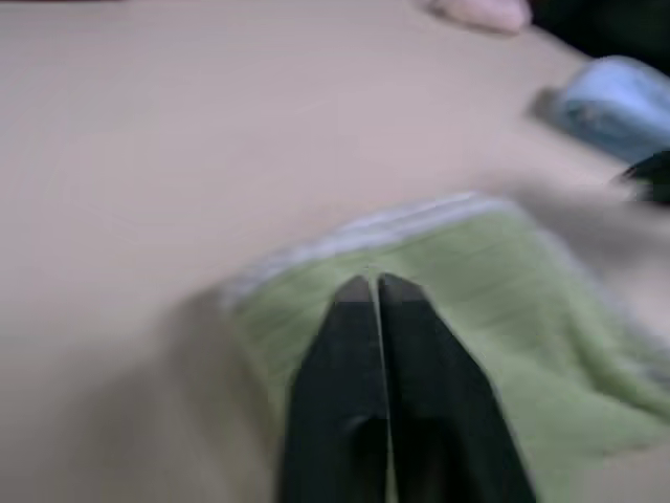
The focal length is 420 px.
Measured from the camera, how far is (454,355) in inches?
2.61

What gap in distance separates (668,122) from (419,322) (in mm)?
440

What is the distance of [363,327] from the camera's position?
70 mm

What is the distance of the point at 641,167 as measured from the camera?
0.245 meters

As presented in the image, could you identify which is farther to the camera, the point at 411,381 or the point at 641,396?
the point at 641,396

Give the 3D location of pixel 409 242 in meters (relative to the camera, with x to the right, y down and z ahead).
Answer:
(0.037, -0.005, 0.205)

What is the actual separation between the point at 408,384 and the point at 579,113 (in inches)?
16.32

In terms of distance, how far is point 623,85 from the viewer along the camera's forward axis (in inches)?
16.09

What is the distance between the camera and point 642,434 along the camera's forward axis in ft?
0.619

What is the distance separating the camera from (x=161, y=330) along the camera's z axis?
0.160 m

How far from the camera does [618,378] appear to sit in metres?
0.201

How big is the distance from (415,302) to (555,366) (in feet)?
0.506

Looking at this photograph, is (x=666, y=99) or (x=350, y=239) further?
(x=666, y=99)

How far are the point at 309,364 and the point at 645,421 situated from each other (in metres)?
0.208

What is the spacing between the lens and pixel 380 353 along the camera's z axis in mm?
65

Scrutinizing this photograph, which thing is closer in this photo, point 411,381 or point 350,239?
point 411,381

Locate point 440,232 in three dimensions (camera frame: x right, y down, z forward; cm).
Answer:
(5.5, -1.1, 21.6)

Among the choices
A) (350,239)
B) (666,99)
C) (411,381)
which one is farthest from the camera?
(666,99)

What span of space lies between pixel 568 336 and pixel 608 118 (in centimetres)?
26.7

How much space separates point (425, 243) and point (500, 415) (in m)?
0.152

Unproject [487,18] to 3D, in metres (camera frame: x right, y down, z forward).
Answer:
(0.206, -0.318, 0.553)

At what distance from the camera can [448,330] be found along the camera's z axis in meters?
0.072

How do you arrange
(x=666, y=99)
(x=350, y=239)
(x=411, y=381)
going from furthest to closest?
(x=666, y=99) > (x=350, y=239) > (x=411, y=381)
